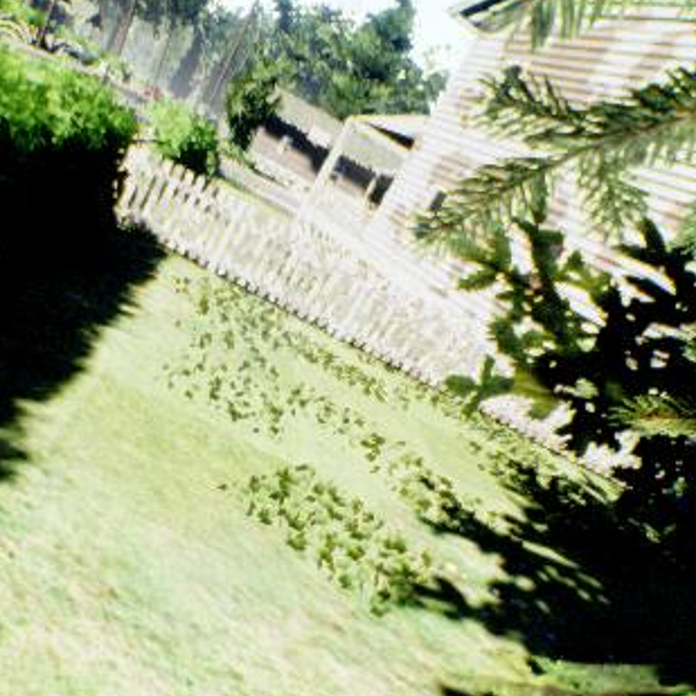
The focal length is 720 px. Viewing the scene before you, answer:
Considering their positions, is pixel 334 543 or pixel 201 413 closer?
pixel 334 543

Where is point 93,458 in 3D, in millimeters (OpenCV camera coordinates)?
(-1712, 746, 4583)

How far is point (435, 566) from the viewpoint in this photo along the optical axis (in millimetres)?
6088

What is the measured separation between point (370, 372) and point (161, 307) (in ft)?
13.7

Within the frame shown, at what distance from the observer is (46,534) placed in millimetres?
3577

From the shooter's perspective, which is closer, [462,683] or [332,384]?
[462,683]

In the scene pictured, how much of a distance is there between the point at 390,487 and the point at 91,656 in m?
4.61

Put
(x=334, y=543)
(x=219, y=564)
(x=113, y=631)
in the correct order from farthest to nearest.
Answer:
(x=334, y=543), (x=219, y=564), (x=113, y=631)

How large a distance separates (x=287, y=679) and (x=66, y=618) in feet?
4.01

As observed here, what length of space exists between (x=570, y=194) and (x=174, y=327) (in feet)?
38.6

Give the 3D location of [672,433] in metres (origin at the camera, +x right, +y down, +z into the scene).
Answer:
(1.22, 0.35, 2.97)

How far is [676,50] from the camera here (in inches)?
657

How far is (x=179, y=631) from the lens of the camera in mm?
3470

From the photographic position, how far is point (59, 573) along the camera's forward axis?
3362 millimetres

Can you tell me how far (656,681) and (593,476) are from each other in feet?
34.1

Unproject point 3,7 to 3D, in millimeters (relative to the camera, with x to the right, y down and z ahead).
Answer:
(-25314, -24472, 52863)

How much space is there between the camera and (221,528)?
4.68 meters

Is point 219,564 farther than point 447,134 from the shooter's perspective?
No

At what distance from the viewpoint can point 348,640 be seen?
428 centimetres

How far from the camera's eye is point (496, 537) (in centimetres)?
769

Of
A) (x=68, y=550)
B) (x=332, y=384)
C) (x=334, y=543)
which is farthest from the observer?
(x=332, y=384)

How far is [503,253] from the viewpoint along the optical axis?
5449 millimetres

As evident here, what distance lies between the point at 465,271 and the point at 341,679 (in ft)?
52.8
